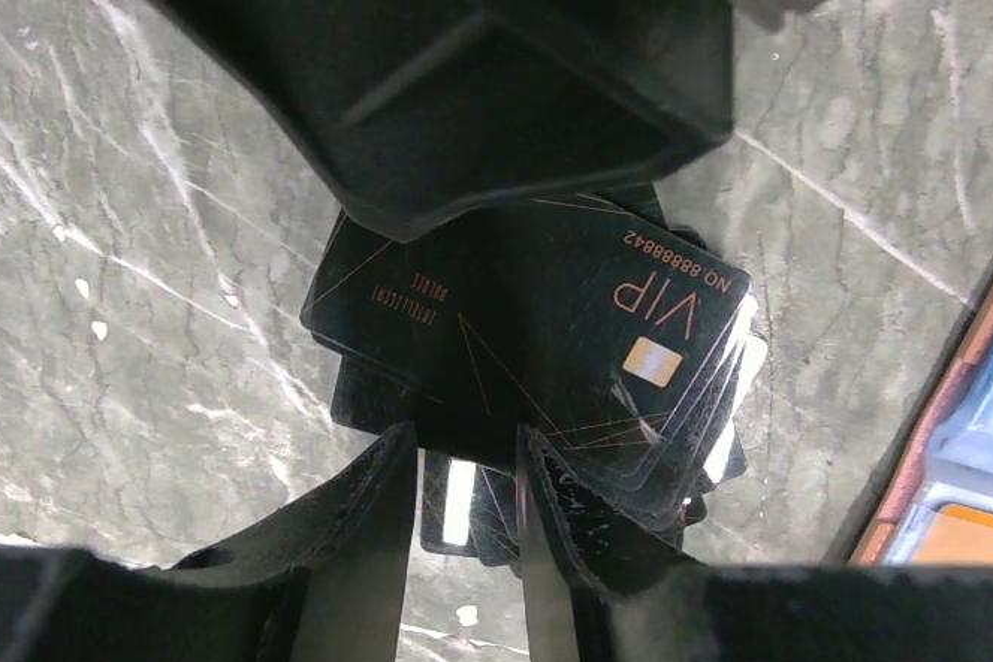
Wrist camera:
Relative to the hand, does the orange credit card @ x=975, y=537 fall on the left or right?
right
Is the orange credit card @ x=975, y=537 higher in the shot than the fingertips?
No.
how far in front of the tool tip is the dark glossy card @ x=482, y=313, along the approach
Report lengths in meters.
0.017
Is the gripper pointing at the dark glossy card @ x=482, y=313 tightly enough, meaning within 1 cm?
No.
